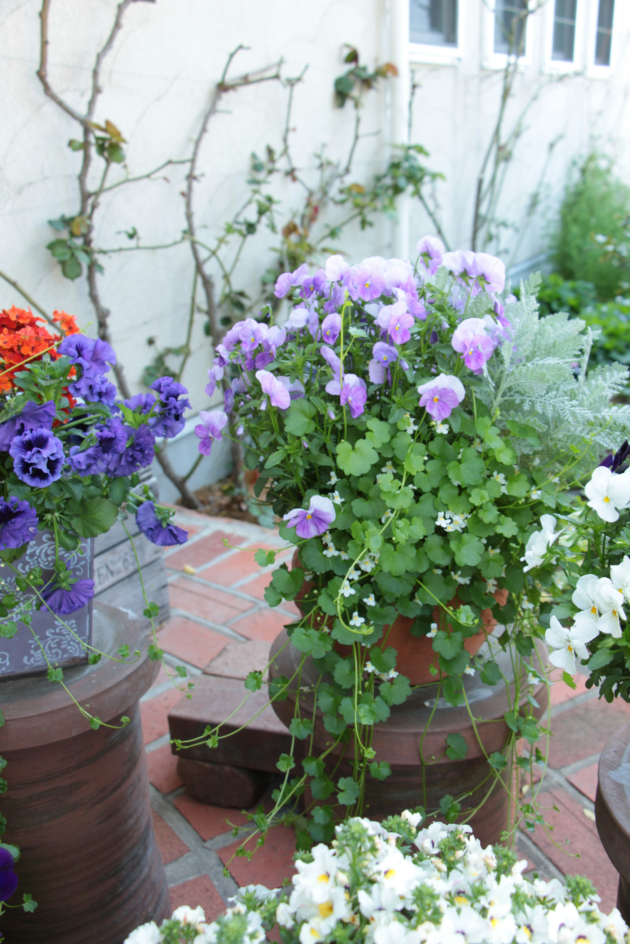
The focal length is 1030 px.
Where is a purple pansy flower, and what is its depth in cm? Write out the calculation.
Position in the image: (169, 407)
Endpoints: (167, 438), (171, 377)
Size in the image = √((171 - 167)² + (438 - 377)²) = 61 px
Physical size ≈ 6.5 cm
Depth = focal length · physical size / size in the image = 1030 · 6.5 / 61 = 109.8 cm
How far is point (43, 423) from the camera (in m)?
1.014
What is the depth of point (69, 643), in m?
1.115
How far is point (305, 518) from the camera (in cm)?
103.4
